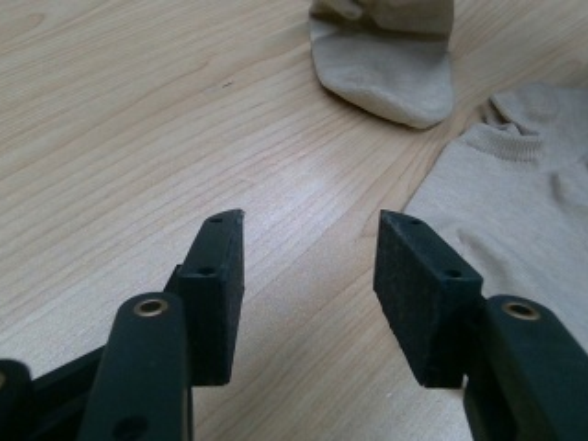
Q: Figure out the depth difference between point (269, 157) and the closer point (166, 228)
(a) 0.027 metres (b) 0.050 metres (c) 0.015 metres
A: a
Q: Is point (350, 309) or point (289, 182) the nearer one?
(a) point (350, 309) (b) point (289, 182)
A: a
Q: Which is more close to camera, point (441, 395) or point (482, 39)?
(a) point (441, 395) (b) point (482, 39)
A: a
Q: Roughly how far is point (350, 309) from point (441, 395) in the actual scene?
(a) 0.018 metres (b) 0.027 metres (c) 0.040 metres
A: c
Q: How long would a straight line from point (269, 157) to point (166, 228) be?
(a) 0.018 metres (b) 0.010 metres (c) 0.058 metres (d) 0.032 metres
A: c
Q: How much distance separates the camera from point (212, 124)?
(a) 0.190 metres (b) 0.049 metres (c) 0.096 metres
A: a
